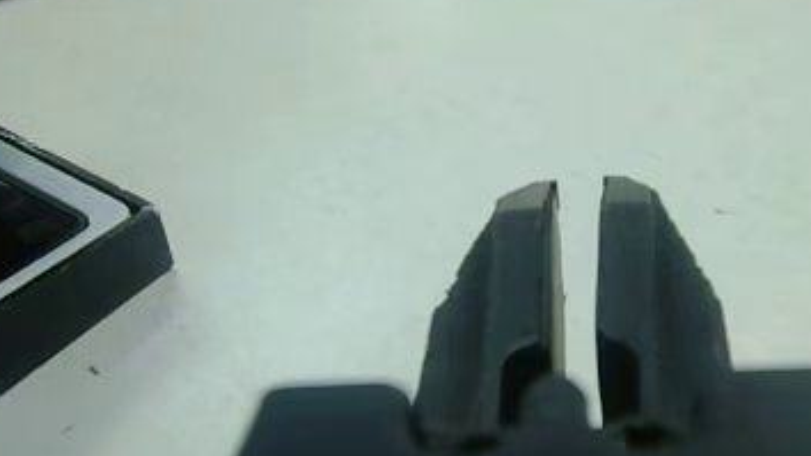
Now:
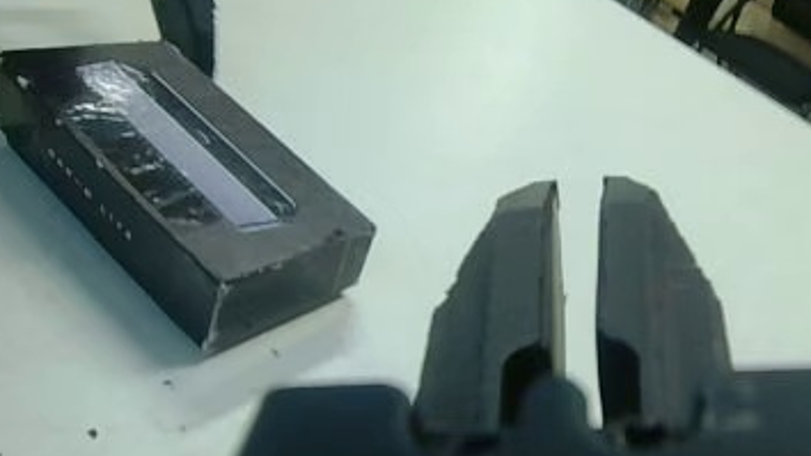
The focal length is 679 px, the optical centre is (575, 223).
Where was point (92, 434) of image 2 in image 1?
out of view
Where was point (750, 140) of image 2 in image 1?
out of view
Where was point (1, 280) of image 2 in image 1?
out of view
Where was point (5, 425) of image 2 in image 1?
out of view
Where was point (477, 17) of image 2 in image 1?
out of view
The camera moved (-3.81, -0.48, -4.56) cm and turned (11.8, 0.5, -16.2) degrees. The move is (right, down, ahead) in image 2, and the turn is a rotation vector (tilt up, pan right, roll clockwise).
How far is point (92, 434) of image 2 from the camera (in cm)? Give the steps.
Same point in image 1: out of view, so can't triangulate
Depth by eye ≈ 15.7 cm
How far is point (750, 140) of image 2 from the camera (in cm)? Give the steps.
Same point in image 1: out of view, so can't triangulate
Depth by eye ≈ 52.6 cm
